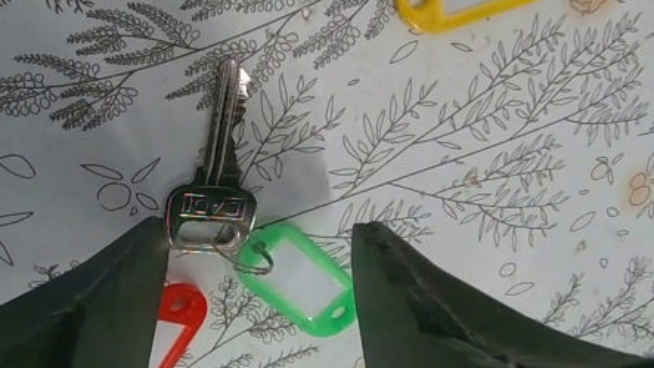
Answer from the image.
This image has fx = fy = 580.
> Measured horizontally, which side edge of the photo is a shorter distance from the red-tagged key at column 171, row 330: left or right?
Left
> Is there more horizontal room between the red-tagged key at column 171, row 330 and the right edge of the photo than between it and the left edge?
Yes
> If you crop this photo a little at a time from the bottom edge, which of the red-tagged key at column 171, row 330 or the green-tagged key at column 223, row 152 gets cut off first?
The red-tagged key
